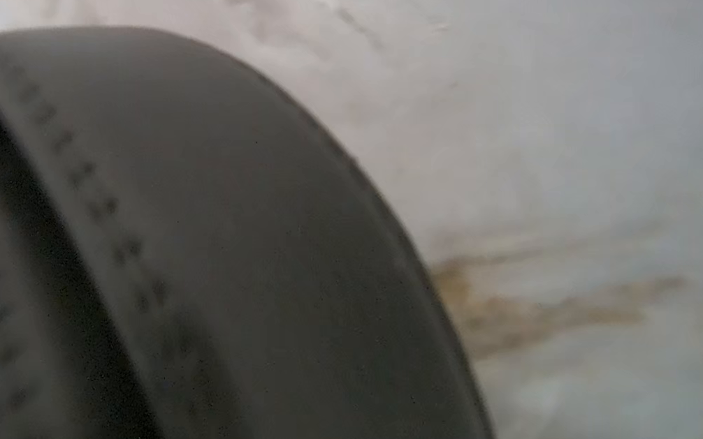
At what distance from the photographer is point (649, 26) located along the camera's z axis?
0.305 ft

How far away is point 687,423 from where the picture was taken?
4.09 inches

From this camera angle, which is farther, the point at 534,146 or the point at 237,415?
the point at 534,146

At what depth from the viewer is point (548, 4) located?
95mm

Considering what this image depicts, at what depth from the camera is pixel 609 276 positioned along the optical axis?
10.2 centimetres

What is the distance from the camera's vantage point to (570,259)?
10.2 cm

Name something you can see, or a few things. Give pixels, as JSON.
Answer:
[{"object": "stitched coil", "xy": [214, 252]}]

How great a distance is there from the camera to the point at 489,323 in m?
0.107

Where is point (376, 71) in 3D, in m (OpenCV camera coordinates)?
(0.004, -0.030, 0.102)

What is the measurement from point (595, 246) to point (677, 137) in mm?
21

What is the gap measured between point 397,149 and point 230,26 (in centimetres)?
4.8

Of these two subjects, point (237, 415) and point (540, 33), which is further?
point (540, 33)

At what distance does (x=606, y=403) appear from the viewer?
106 millimetres

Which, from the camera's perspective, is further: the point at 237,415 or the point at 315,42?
the point at 315,42

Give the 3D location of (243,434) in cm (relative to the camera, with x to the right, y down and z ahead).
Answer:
(-1.1, 1.9, 4.7)

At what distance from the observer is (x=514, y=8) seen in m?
0.096

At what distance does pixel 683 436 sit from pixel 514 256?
37 mm
